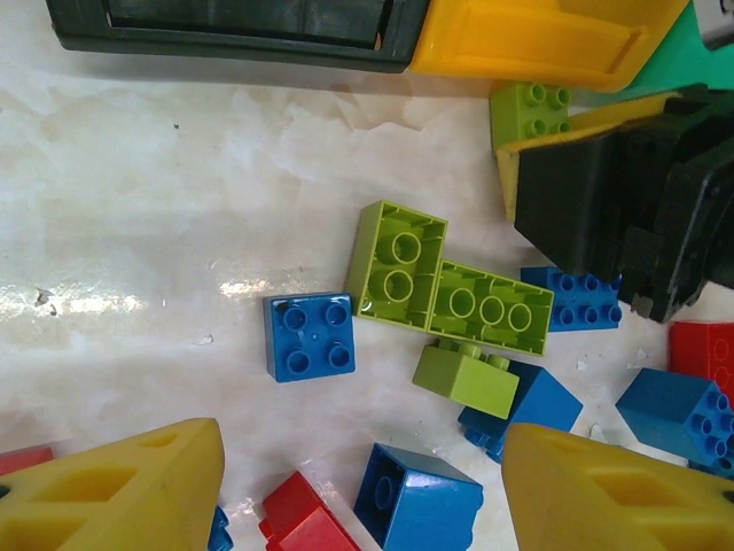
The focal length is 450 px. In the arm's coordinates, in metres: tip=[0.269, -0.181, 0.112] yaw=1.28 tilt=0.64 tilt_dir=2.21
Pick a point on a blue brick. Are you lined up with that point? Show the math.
Blue brick: at (539, 402)
Spot straight below the gripper: (274, 379)
Gap right in the picture ~ 0.114 m
Gap up in the picture ~ -0.015 m
Picture right, in the arm's axes = (cos(yaw), sin(yaw)) = (cos(1.28), sin(1.28)) = (0.287, 0.958)
Picture up, in the arm's axes = (-sin(yaw), cos(yaw)) = (-0.958, 0.287)
Move = gap right * picture right + gap up * picture up = 0.114 * (0.287, 0.958) + (-0.015) * (-0.958, 0.287) = (0.047, 0.105) m
New position = tip + move = (0.269, -0.181) + (0.047, 0.105) = (0.316, -0.076) m
Length of the move = sqrt(0.047**2 + 0.105**2) = 0.115 m
Lined up (within 0.02 m)? 0.115 >= 0.02, so no
